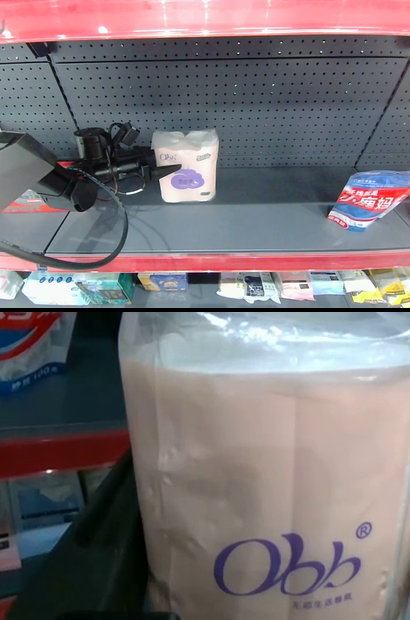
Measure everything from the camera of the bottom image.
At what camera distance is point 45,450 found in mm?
363

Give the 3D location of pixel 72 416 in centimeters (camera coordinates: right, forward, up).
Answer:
(-12.5, 37.7, 4.8)

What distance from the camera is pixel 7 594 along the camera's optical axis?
65.0 centimetres

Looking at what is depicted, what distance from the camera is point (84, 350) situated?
428mm

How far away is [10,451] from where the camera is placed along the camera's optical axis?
0.35 meters

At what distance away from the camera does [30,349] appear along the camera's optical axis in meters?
0.34

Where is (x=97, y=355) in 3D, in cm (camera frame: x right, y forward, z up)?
(-11.8, 43.1, 12.3)

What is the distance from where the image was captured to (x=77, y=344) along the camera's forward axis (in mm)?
431

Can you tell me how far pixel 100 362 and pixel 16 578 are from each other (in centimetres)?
41.8

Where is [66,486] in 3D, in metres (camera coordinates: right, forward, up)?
(-0.246, 0.719, -0.036)

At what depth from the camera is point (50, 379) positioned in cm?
39.4

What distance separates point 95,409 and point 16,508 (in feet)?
1.21

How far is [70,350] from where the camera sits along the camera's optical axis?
0.42 m

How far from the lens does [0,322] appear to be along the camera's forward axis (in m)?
0.31
